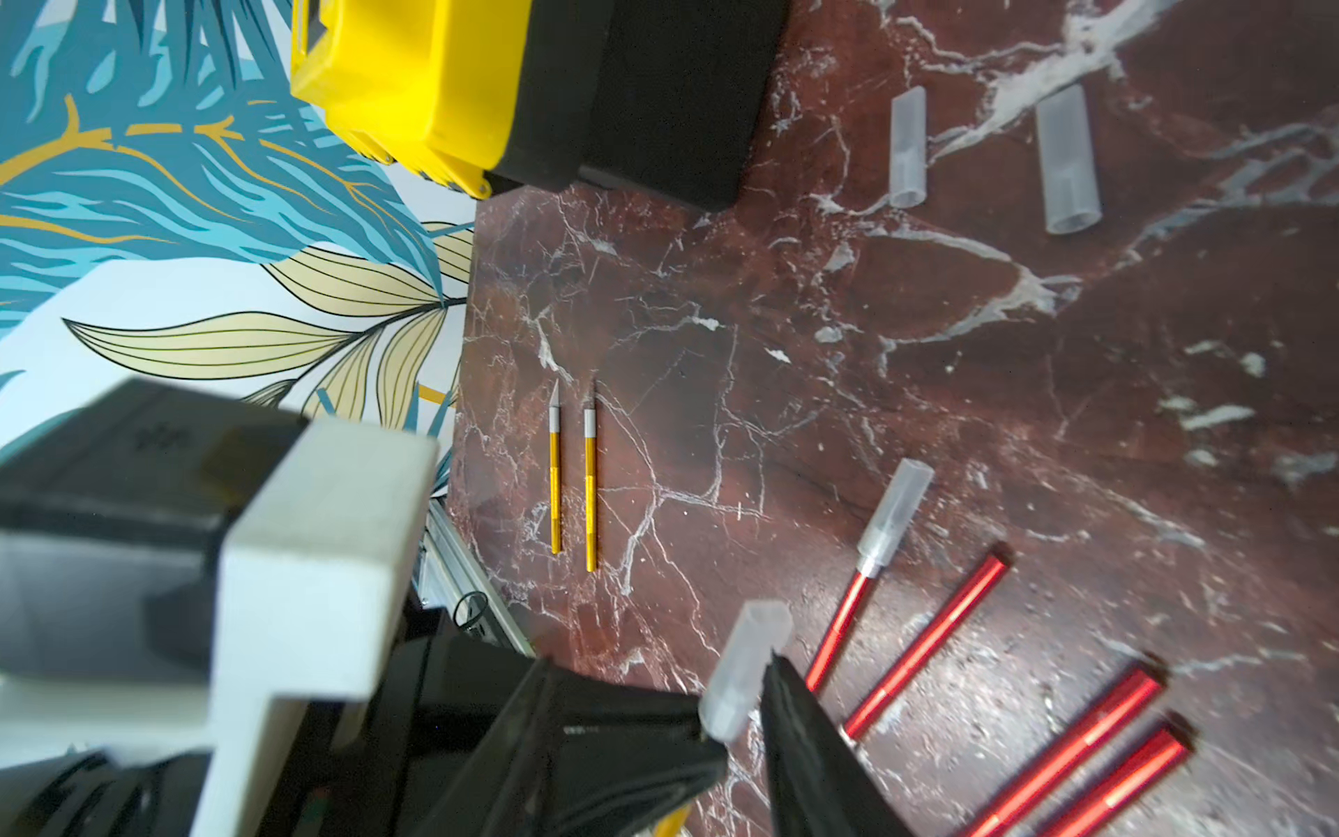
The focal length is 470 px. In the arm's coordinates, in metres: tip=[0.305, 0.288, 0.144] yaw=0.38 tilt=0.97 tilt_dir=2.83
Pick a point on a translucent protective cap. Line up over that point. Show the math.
Translucent protective cap: pixel (913, 475)
Where the gripper would land: (918, 575)
Gap right in the image: about 0.001 m
Gap up in the image: about 0.036 m
Image right, in the arm's axes = (cos(yaw), sin(yaw)) = (cos(0.38), sin(0.38)) = (0.929, 0.371)
Image up, in the arm's axes = (-sin(yaw), cos(yaw)) = (-0.371, 0.929)
Move = gap right * image right + gap up * image up = 0.001 * (0.929, 0.371) + 0.036 * (-0.371, 0.929) = (-0.012, 0.034) m
Target = tip + move = (0.305, 0.288) + (-0.012, 0.034) = (0.293, 0.322) m
Length of the move = sqrt((-0.012)^2 + 0.034^2) = 0.036 m
Already lined up (within 0.02 m)? 0.036 >= 0.02, so no
